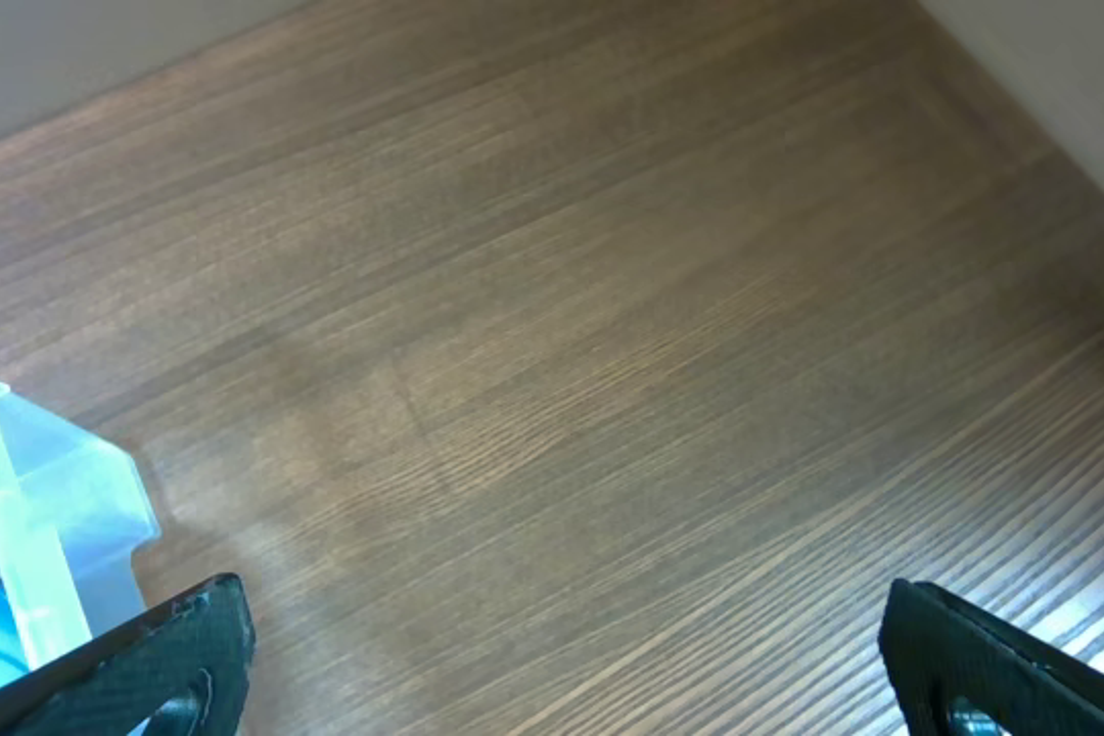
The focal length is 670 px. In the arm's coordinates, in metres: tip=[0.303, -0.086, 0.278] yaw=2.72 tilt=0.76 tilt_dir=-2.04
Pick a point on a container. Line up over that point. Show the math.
Container: pixel (46, 520)
Where the gripper would land: (560, 599)
Gap right in the image ≈ -0.215 m
Gap up in the image ≈ 0.030 m
Image right, in the arm's axes = (cos(yaw), sin(yaw)) = (cos(2.72), sin(2.72)) = (-0.912, 0.409)
Image up, in the arm's axes = (-sin(yaw), cos(yaw)) = (-0.409, -0.912)
Move = gap right × image right + gap up × image up = -0.215 × (-0.912, 0.409) + 0.030 × (-0.409, -0.912) = (0.184, -0.115) m
New position = tip + move = (0.303, -0.086) + (0.184, -0.115) = (0.487, -0.201) m
Distance to move = √(0.184² + (-0.115)²) = 0.217 m
Lined up before moving (within 0.02 m)? 0.217 ≥ 0.02, so no
